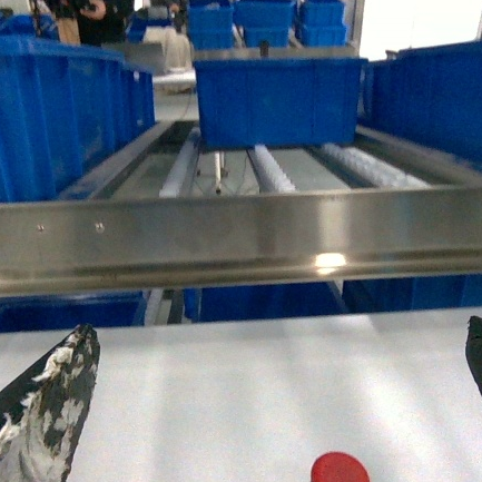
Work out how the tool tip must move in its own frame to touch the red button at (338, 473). 4.9 centimeters right / 20.7 centimeters down / 9.5 centimeters forward
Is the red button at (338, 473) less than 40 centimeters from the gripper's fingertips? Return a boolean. True
